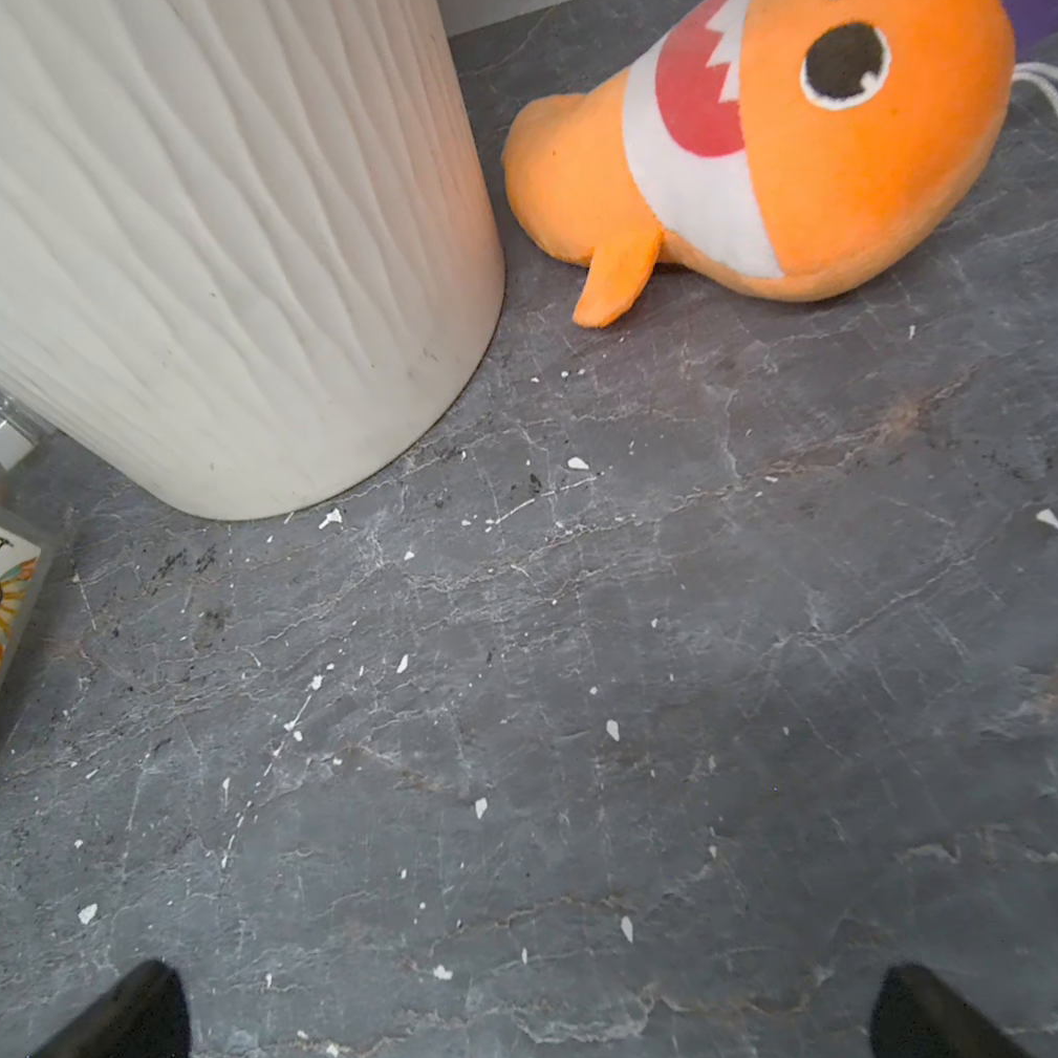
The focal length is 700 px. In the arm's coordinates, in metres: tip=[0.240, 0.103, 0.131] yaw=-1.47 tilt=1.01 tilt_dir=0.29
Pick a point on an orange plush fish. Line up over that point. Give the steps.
Orange plush fish: pixel (791, 137)
Where the gripper would land: (649, 1003)
Error right in the image ≈ 0.075 m
Error up in the image ≈ 0.216 m
Image right, in the arm's axes = (cos(yaw), sin(yaw)) = (cos(-1.47), sin(-1.47)) = (0.101, -0.995)
Image up, in the arm's axes = (-sin(yaw), cos(yaw)) = (0.995, 0.101)
Move = error right × image right + error up × image up = 0.075 × (0.101, -0.995) + 0.216 × (0.995, 0.101) = (0.222, -0.053) m
New position = tip + move = (0.240, 0.103) + (0.222, -0.053) = (0.462, 0.050) m
Distance to move = √(0.222² + (-0.053)²) = 0.228 m
Lined up to begin with (within 0.02 m)? 0.228 ≥ 0.02, so no
